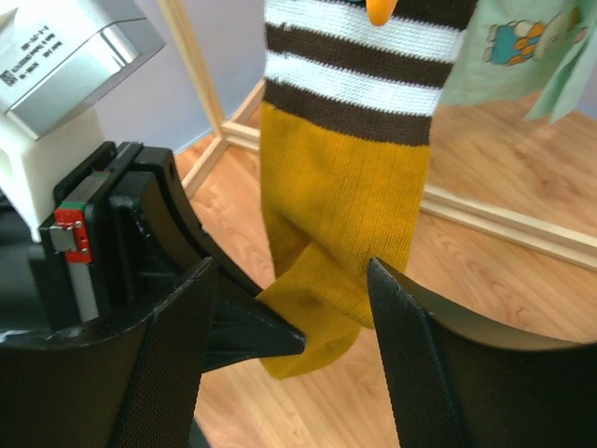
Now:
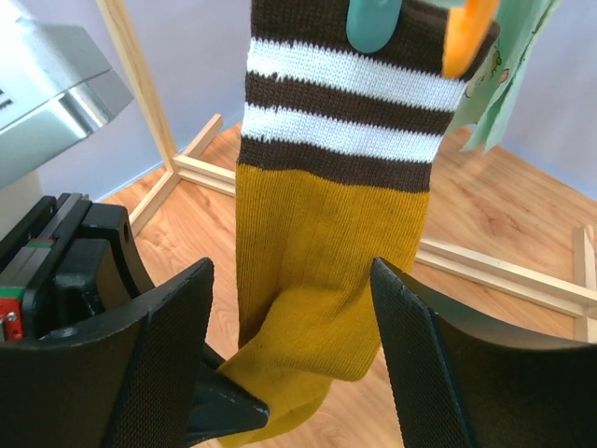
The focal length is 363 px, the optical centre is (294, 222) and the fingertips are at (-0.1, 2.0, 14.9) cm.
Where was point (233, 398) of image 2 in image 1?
[270, 322]
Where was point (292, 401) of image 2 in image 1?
[327, 334]
